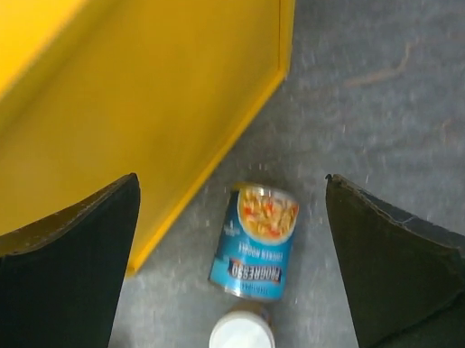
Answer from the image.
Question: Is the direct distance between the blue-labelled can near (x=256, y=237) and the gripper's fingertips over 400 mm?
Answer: No

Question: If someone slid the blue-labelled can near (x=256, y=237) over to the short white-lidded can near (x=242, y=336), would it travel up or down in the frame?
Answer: Down

